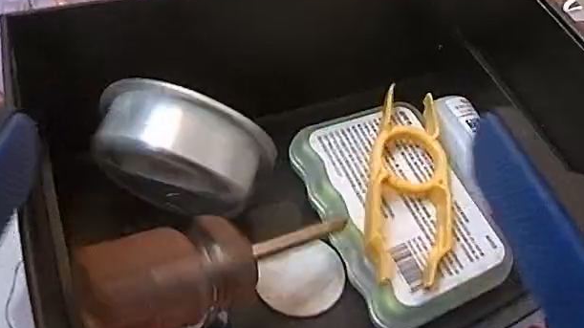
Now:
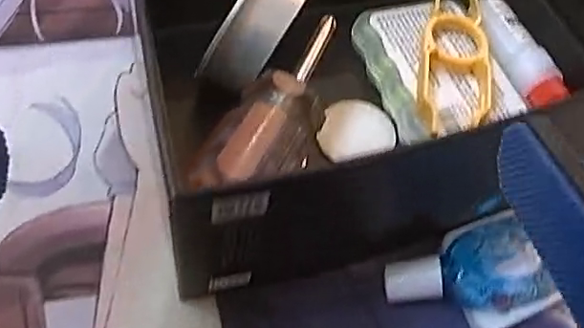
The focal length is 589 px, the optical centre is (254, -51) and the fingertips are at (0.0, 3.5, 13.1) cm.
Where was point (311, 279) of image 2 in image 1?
out of view
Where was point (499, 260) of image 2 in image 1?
out of view
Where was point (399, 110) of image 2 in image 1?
[347, 248]
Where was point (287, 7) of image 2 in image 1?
[207, 152]
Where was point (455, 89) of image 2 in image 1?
[411, 218]
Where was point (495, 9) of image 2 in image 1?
[454, 110]
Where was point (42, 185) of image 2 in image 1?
out of view
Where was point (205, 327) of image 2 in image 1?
out of view
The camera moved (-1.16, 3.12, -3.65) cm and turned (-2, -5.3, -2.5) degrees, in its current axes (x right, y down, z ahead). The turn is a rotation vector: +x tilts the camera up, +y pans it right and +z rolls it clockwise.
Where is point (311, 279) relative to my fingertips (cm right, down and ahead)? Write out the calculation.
Match in image 1: out of view, so can't triangulate
Estimated depth ≈ 16.3 cm
Right of the camera ≈ 1.8 cm
Down from the camera ≈ 10.3 cm
Offset = (right, down, depth) − fingertips = (1.8, 10.3, 16.3) − (0.0, 3.5, 13.1) = (1.8, 6.8, 3.2) cm
Would the fingertips close on that exact spot? no
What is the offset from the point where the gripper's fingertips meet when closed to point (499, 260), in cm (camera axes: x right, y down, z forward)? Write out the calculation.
Match in image 1: out of view, so can't triangulate
Estimated depth ≈ 15.3 cm
Right of the camera ≈ 7.6 cm
Down from the camera ≈ 9.7 cm
Offset = (right, down, depth) − fingertips = (7.6, 9.7, 15.3) − (0.0, 3.5, 13.1) = (7.6, 6.2, 2.2) cm
Would the fingertips close on that exact spot? no
